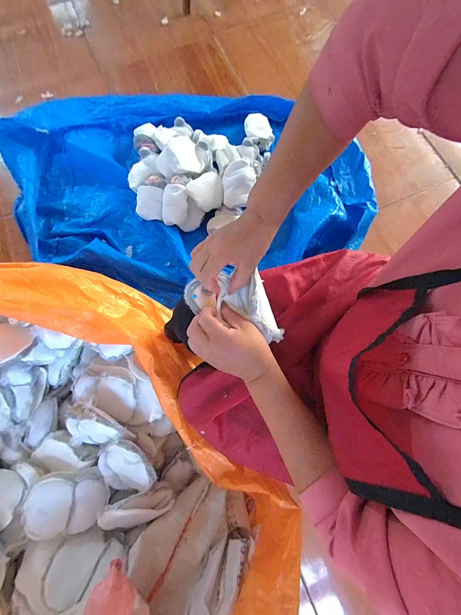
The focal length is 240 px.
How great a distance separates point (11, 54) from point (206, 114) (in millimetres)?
1047

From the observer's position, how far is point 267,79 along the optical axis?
114.8 centimetres

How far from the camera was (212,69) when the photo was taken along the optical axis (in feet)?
3.63

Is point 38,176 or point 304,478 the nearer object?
point 304,478

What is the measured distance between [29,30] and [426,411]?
2072mm

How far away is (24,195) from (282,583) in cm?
138.4

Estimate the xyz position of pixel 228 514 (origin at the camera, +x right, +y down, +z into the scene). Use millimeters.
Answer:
(-5, 529, 615)

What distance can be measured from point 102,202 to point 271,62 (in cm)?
102.1

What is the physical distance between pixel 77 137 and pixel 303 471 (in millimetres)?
1327

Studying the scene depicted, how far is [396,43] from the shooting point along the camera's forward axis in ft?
0.65

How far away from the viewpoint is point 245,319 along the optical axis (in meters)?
0.36

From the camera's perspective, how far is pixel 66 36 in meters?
1.17

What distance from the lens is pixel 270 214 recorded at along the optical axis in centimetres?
32.0

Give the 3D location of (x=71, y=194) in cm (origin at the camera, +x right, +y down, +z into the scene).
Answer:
(-65.4, -46.5, 99.3)

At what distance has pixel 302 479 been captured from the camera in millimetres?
297

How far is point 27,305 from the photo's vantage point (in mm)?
505

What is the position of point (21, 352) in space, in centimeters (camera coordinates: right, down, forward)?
(-51.3, 11.1, 59.2)

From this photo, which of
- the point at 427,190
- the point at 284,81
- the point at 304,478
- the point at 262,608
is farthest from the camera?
the point at 284,81

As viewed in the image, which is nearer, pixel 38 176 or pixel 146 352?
pixel 146 352

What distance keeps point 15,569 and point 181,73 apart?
185.1cm

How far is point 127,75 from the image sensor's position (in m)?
1.13

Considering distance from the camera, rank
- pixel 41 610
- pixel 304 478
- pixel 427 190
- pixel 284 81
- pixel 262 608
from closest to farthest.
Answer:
pixel 304 478
pixel 262 608
pixel 41 610
pixel 427 190
pixel 284 81
